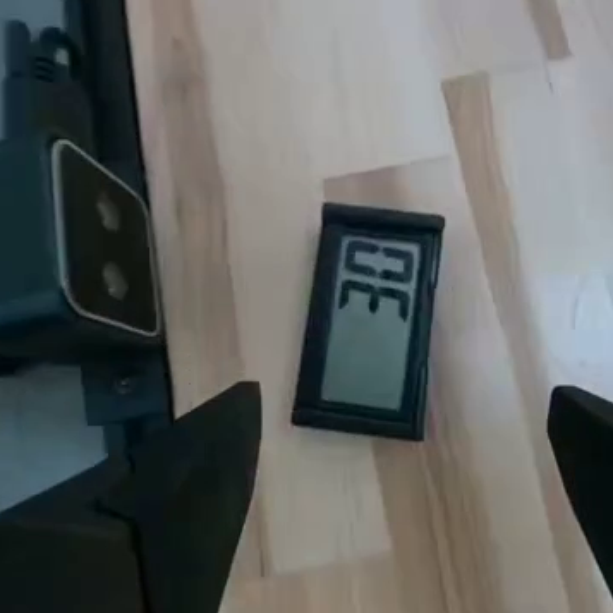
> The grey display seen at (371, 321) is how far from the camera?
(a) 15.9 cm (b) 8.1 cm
(a)
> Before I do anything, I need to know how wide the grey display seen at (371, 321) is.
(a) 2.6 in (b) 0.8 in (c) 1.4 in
(c)
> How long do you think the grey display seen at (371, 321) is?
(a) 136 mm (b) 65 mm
(b)
